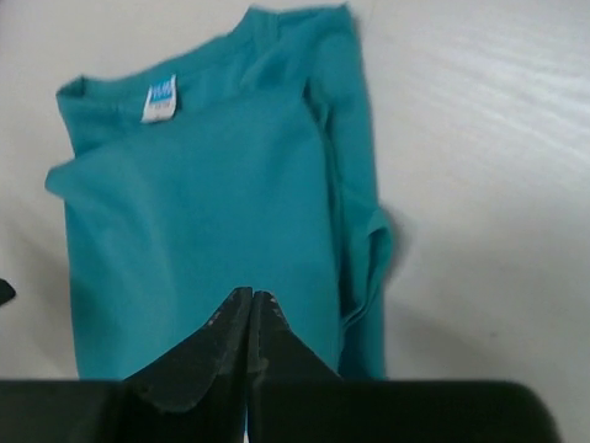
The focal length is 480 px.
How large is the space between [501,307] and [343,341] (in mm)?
78

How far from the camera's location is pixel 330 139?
24.8cm

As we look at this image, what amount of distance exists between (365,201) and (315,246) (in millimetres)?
33

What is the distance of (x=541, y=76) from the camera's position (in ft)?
0.676

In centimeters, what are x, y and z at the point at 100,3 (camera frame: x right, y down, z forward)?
(-13.6, -15.2, 33.6)

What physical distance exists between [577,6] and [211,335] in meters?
0.196

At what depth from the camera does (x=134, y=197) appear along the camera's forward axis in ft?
0.937

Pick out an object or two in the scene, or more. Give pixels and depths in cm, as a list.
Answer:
- teal t-shirt [223, 214]: 26.6 cm

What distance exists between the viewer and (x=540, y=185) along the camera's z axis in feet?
0.682

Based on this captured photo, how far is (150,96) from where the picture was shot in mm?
310

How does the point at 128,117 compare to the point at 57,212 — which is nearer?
the point at 128,117

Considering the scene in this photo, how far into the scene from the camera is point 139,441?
0.036 meters

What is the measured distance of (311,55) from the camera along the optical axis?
0.826 ft

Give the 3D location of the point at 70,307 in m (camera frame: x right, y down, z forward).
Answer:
(-0.179, 0.068, 0.372)

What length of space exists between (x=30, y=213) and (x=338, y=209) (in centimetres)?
28.4

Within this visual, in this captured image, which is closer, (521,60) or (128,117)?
(521,60)

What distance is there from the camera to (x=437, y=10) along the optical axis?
0.225m

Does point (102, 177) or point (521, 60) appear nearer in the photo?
point (521, 60)
